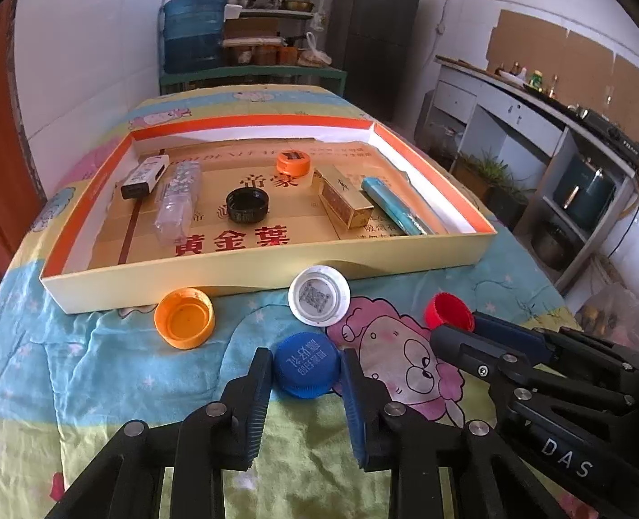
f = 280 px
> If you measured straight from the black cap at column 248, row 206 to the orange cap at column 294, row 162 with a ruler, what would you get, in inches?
2.7
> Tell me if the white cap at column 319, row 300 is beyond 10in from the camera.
no
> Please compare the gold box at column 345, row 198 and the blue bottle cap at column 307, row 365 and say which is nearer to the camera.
blue bottle cap
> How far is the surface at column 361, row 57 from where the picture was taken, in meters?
1.782
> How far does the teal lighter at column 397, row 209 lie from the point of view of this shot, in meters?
0.210
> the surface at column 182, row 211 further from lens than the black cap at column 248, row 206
no
